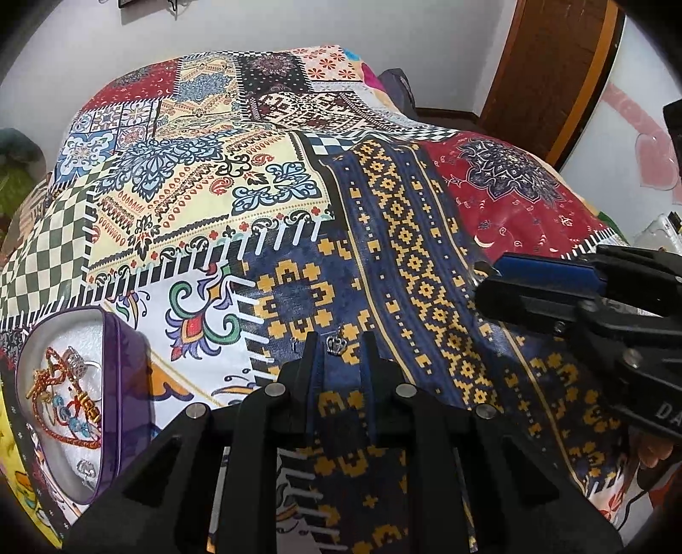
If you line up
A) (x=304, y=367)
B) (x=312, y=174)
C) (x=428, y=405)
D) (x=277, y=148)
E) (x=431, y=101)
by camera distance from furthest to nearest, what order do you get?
(x=431, y=101) > (x=277, y=148) > (x=312, y=174) > (x=304, y=367) > (x=428, y=405)

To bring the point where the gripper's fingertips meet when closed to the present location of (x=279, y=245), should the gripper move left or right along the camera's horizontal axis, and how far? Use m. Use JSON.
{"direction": "left", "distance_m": 0.032}

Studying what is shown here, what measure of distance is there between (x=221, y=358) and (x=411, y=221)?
0.450 feet

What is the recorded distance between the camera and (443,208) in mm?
172

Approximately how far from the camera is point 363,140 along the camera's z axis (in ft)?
0.60

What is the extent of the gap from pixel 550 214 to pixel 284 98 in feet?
1.51

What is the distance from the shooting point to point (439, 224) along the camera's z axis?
0.553ft

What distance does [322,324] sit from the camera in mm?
133

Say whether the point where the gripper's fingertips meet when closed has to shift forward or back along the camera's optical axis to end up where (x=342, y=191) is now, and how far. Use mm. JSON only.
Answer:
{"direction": "forward", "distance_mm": 21}

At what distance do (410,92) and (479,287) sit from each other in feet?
5.04

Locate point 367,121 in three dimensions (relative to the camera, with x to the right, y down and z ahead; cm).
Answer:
(4.3, -25.6, 38.3)

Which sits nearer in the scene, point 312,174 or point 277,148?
point 312,174

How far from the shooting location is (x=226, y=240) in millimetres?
129

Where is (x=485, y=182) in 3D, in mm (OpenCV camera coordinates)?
(122, -78, 188)

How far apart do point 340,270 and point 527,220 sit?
0.14 m

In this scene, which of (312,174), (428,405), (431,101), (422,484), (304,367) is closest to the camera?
(422,484)

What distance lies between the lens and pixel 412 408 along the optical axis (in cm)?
6.8

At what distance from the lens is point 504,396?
0.382 feet

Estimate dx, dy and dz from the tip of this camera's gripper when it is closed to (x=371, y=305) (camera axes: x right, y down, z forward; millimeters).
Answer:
(16, -18, 12)

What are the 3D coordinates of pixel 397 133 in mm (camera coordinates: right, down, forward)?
(79, -200, 328)

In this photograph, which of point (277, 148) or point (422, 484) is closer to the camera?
point (422, 484)

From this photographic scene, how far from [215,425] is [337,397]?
0.194ft

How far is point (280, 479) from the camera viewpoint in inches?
3.38

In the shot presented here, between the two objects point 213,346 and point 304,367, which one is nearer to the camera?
point 304,367

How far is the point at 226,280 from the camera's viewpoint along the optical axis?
129 mm

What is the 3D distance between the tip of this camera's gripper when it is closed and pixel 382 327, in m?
0.02
